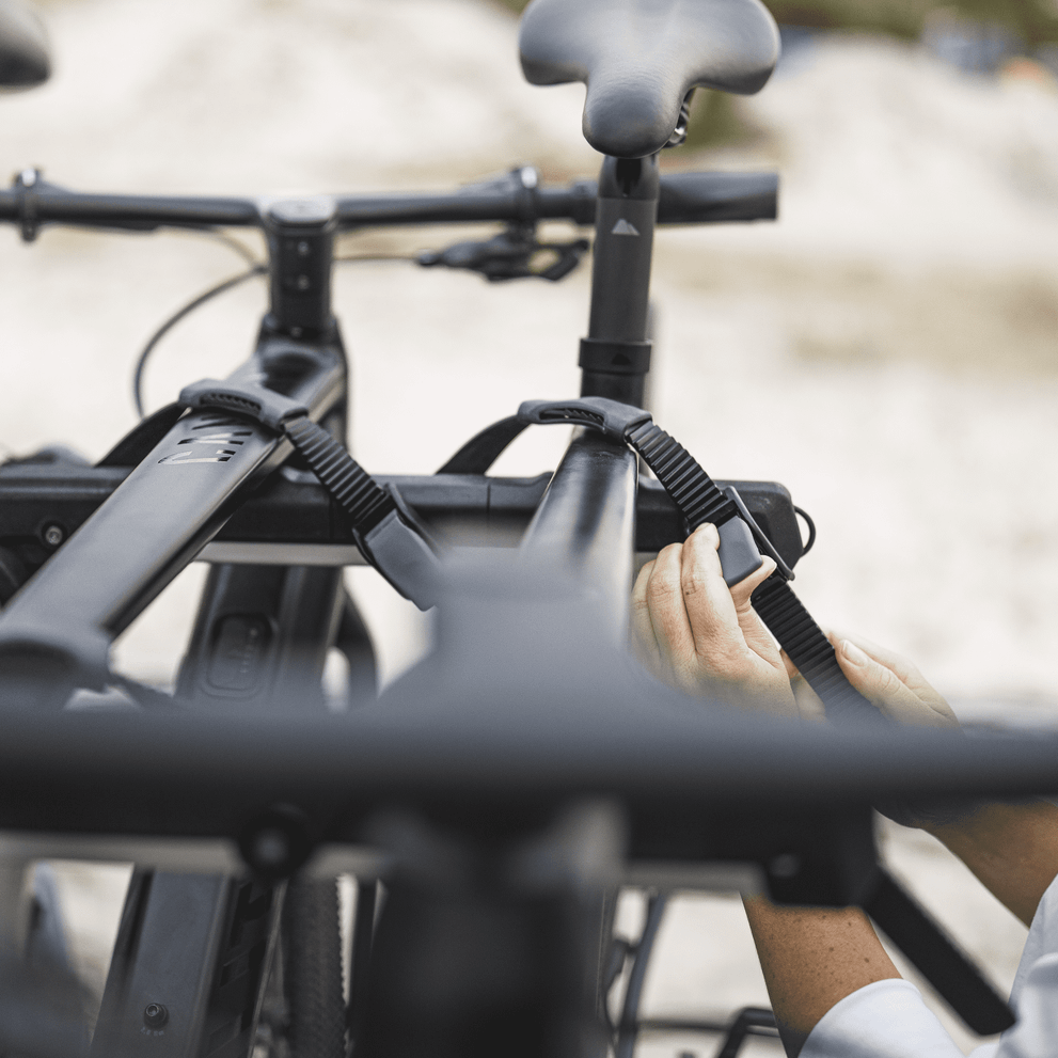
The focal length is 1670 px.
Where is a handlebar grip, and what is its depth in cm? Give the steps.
Location: (717, 198)
Endpoints: (658, 200), (777, 194)
Size in pixels = √((777 − 658)² + (200 − 194)²) = 119 px
Actual size ≈ 7.5 cm
Distance = focal length × actual size ÷ size in pixels = 1670 × 7.5 ÷ 119 = 105.3 cm
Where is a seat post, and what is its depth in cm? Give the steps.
Location: (621, 281)
Endpoints: (611, 398), (630, 159)
Size in pixels = √((630 − 611)² + (398 − 159)²) = 240 px
Actual size ≈ 13.3 cm
Distance = focal length × actual size ÷ size in pixels = 1670 × 13.3 ÷ 240 = 92.5 cm
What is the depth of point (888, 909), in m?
0.60
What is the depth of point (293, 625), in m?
0.98
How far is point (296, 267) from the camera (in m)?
1.03
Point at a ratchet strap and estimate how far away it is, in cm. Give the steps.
Location: (731, 541)
Endpoints: (594, 397), (879, 721)
Size in pixels = √((879 − 594)² + (721 − 397)²) = 432 px
Actual size ≈ 19.9 cm
Distance = focal length × actual size ÷ size in pixels = 1670 × 19.9 ÷ 432 = 76.9 cm
